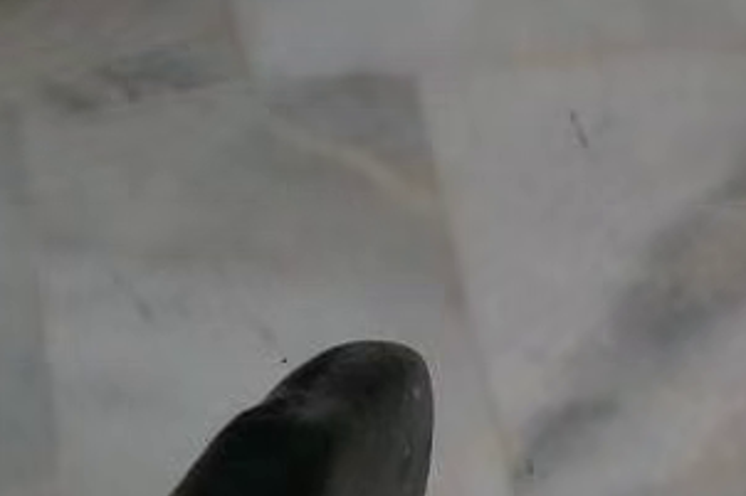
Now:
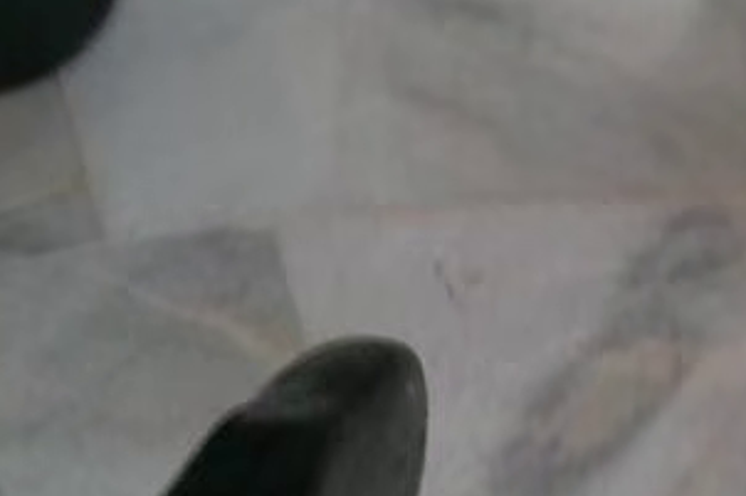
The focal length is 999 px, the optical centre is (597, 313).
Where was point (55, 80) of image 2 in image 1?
out of view
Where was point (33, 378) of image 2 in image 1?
[180, 205]
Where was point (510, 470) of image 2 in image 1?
[634, 312]
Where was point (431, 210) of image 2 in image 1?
[569, 59]
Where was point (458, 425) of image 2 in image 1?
[585, 266]
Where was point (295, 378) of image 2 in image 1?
on the gripper
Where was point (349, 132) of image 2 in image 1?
out of view
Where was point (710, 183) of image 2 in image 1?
out of view
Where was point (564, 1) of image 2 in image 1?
out of view
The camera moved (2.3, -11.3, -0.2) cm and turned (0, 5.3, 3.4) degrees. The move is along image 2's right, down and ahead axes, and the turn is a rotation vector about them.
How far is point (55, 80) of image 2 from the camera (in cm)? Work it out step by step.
In image 1: out of view, so can't triangulate
Depth by eye ≈ 81.0 cm
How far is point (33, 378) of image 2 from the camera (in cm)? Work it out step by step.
In image 1: (180, 205)
Lens distortion: small
Without the rotation = (180, 205) rotated by (0, -5.3, -3.4) degrees = (61, 229)
Shift in y = 229 - 378 = -149 px
Pixels from centre = 229 - 313 = -84 px
Depth = (focal length · move down - pixels from centre · move ahead) / shift = (999 · (-11.3) - (-84) · (-0.2)) / (-149) = (-11288.7 - 16.8) / (-149) = -11305.5 / (-149) = 75.9 cm
